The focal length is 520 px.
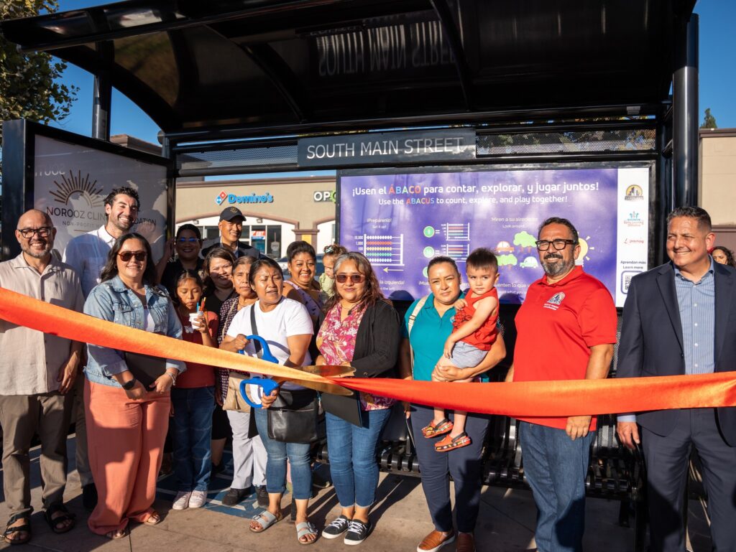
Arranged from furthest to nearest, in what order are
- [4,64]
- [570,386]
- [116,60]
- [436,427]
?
[4,64], [116,60], [436,427], [570,386]

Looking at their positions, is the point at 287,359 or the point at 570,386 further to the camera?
the point at 287,359

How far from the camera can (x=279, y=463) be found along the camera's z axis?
144 inches

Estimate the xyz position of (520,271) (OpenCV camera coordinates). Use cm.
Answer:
(126, -4, 434)

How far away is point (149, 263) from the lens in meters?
3.76

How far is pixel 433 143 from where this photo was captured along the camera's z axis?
444 cm

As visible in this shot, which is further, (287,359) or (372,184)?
(372,184)

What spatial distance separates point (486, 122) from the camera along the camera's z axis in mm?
4480

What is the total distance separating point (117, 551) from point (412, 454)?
80.9 inches

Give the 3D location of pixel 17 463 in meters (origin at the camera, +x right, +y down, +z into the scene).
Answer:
(-2.37, 1.27, 3.54)

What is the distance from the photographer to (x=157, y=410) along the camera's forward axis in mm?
3717

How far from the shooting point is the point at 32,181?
3.97m

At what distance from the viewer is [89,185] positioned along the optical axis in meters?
4.56

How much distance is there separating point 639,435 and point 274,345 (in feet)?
7.55

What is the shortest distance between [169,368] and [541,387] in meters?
2.48

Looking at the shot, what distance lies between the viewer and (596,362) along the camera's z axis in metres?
2.74

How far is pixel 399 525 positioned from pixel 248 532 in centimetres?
106

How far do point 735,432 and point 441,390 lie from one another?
147 cm

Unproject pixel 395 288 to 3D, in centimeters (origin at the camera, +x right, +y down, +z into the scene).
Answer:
(25, 11, 466)

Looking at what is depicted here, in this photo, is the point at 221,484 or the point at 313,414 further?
the point at 221,484

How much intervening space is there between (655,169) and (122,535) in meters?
4.69

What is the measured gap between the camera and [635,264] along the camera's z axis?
13.4 ft

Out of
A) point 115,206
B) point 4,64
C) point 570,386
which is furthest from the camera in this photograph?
point 4,64
